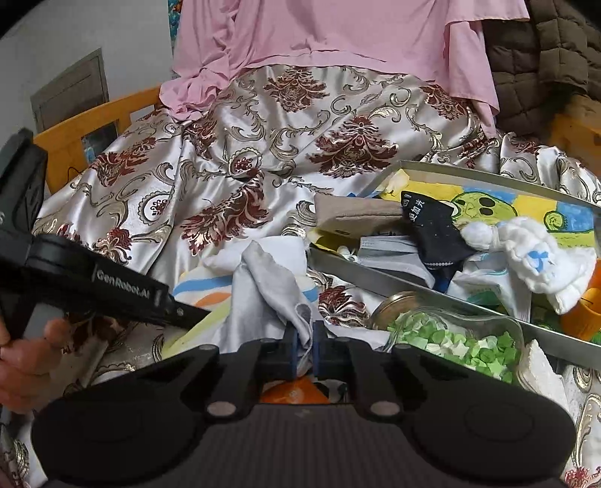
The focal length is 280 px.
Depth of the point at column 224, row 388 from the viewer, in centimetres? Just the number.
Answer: 6.4
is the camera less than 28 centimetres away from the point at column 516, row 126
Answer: no
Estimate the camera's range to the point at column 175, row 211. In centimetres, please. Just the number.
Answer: 33.0
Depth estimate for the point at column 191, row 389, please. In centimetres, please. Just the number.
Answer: 6.3
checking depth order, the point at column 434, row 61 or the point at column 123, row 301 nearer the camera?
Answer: point at column 123, row 301
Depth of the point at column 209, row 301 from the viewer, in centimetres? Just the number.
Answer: 20.7
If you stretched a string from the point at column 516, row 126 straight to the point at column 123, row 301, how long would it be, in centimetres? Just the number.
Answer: 80.8
